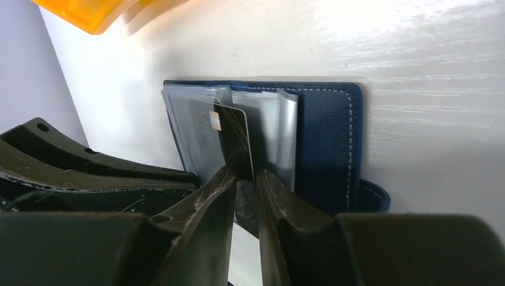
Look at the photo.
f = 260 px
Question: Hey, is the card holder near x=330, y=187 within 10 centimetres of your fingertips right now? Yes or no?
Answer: Yes.

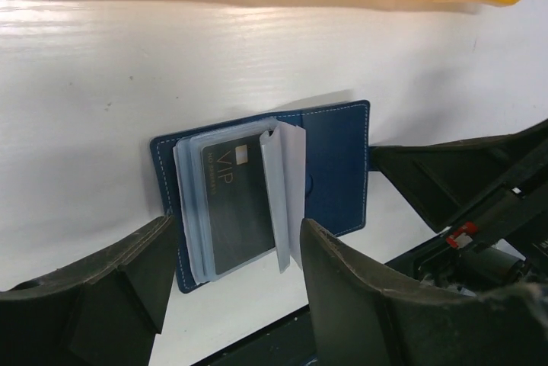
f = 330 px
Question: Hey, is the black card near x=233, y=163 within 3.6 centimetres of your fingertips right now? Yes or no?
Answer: No.

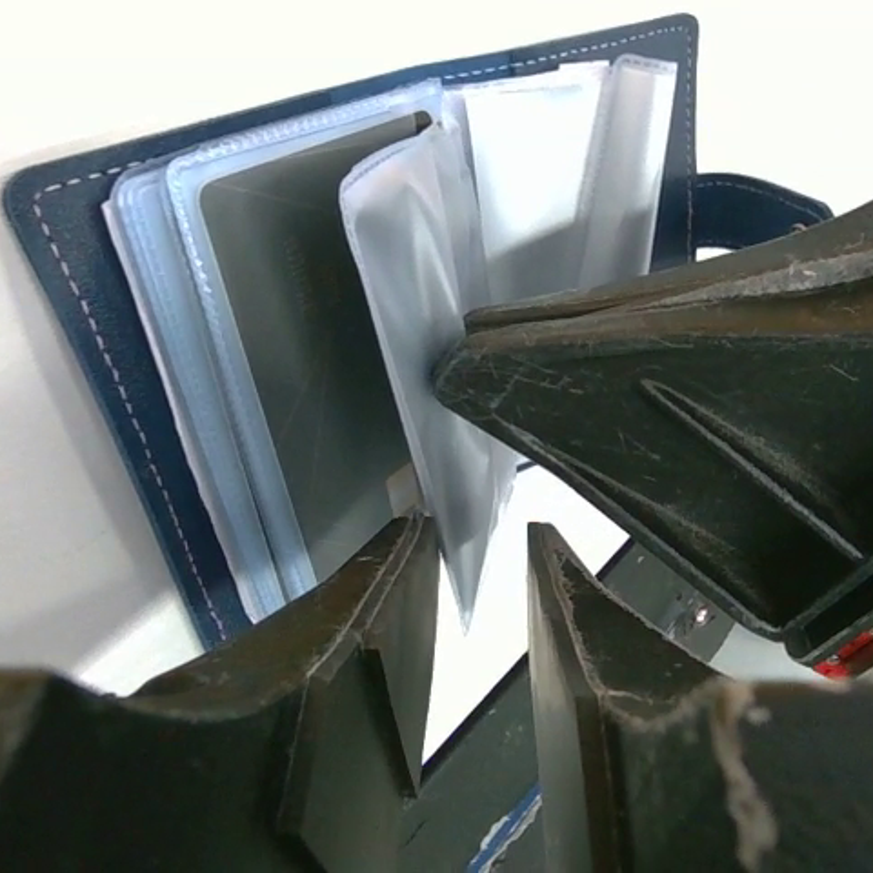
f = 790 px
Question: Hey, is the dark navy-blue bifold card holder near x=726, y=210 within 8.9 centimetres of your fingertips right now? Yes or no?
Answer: No.

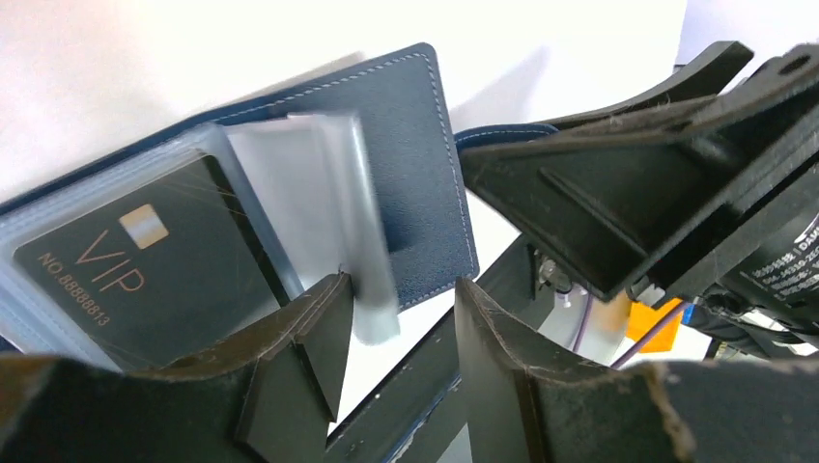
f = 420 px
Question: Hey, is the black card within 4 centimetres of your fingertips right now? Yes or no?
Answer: No.

